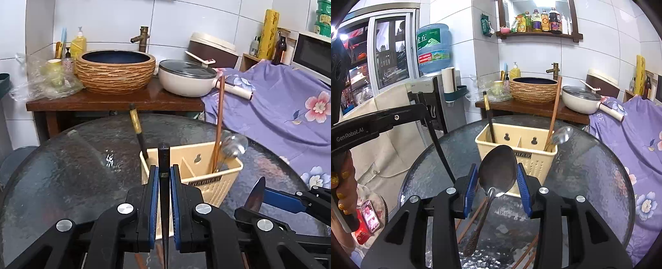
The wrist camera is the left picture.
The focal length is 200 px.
What depth would a depth sensor at the camera report for point (302, 97)? Answer: 32.9 in.
Is point (128, 261) nearer than 20 in to the camera or not? Answer: Yes.
Where along the depth axis is point (29, 89), counting from the camera? Answer: 27.0 in.
distance from camera to the purple floral cloth located at (295, 108)? Answer: 33.2 in.
Any idea how far the purple floral cloth located at (295, 108) is from point (123, 54)? Answer: 38.3 in.
